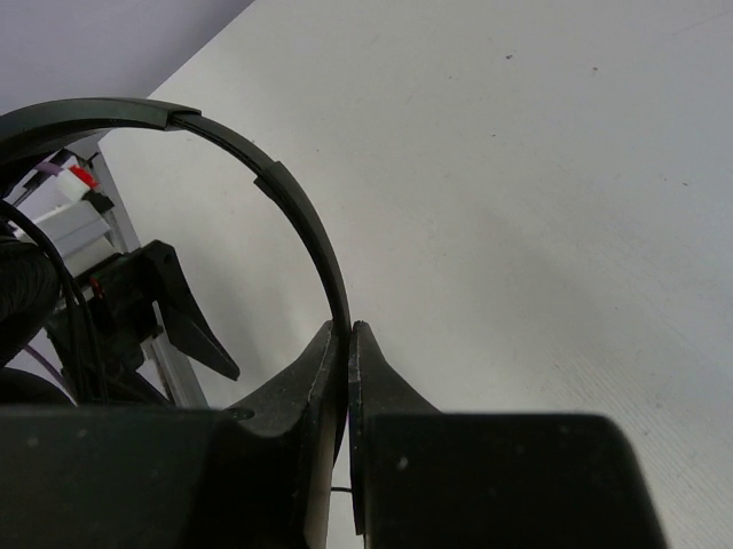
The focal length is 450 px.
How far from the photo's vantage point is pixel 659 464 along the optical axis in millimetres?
321

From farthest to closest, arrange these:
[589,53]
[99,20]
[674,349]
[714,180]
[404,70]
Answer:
[99,20]
[404,70]
[589,53]
[714,180]
[674,349]

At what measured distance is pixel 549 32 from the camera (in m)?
0.48

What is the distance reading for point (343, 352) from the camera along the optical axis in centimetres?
11.8

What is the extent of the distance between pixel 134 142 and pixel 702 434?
0.78 m

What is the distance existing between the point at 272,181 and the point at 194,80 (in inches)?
27.18

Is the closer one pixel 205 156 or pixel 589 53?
pixel 589 53

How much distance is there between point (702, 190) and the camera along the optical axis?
0.37 metres

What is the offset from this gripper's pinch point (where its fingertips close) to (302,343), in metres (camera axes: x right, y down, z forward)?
(-0.060, 0.048, 0.315)

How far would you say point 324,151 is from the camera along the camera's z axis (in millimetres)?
543

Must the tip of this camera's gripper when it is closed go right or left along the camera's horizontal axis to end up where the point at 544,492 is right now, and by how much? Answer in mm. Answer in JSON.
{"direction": "right", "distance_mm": 18}

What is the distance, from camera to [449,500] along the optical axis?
30 mm

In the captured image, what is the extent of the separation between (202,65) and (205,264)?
1.167 ft

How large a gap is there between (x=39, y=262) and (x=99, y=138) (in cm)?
72.1

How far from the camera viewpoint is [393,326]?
434mm

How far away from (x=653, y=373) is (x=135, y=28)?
80.7 centimetres

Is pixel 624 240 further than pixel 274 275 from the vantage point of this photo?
No

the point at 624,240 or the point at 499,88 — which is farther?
the point at 499,88

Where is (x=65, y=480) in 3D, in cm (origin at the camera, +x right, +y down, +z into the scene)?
(-2.1, 1.4, 3.1)

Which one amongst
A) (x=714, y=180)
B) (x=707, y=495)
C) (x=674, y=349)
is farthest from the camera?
(x=714, y=180)

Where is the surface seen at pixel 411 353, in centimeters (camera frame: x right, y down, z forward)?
(4.2, 6.8, 41.8)

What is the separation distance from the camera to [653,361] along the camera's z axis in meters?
0.34

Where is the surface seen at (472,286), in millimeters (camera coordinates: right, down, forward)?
(98, 5, 418)

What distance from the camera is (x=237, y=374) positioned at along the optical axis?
14.82 inches

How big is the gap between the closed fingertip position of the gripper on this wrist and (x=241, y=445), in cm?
11.0

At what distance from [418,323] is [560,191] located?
181 mm

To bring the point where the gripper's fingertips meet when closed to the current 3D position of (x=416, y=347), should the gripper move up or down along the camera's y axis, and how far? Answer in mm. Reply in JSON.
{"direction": "down", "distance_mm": 45}
